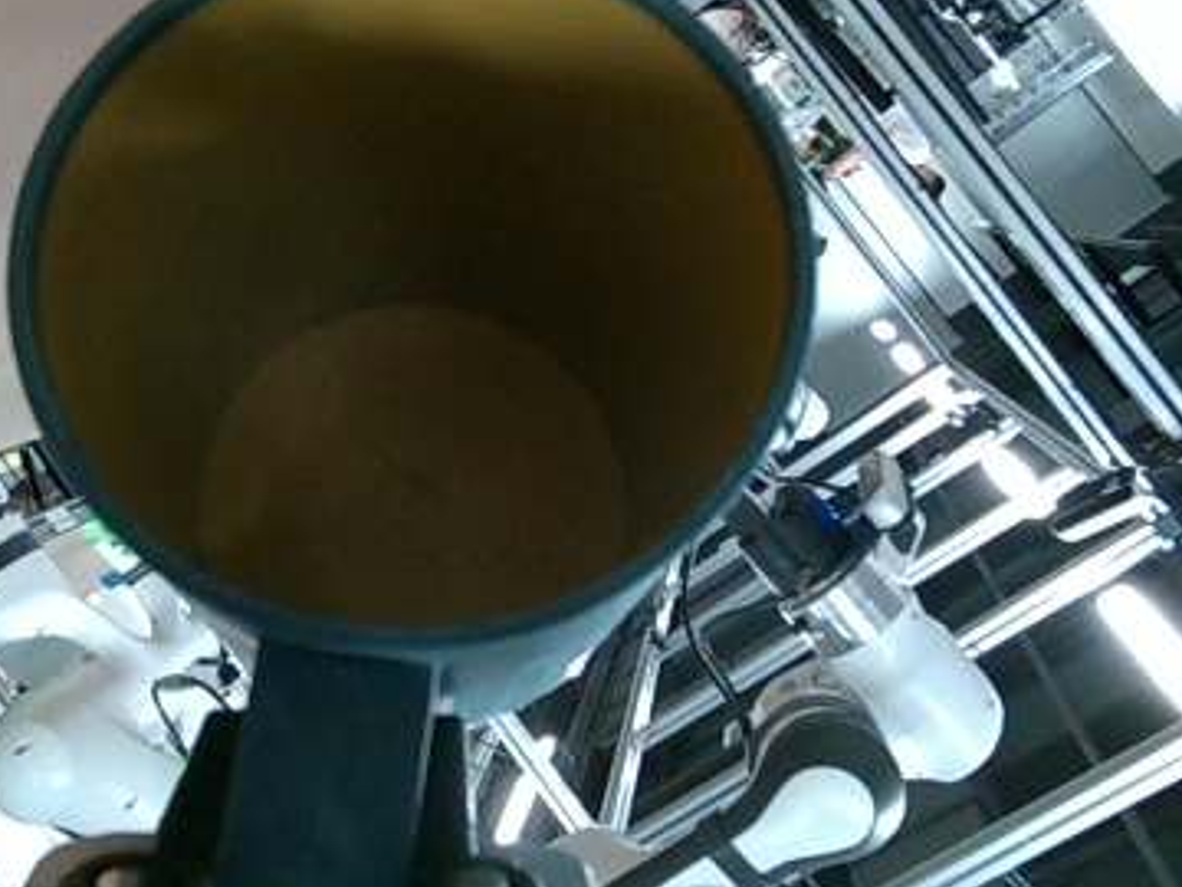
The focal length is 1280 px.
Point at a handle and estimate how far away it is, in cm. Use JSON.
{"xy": [329, 760], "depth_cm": 12.2}
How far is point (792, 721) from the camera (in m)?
0.94
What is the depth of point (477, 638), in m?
0.12
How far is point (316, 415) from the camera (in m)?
0.20
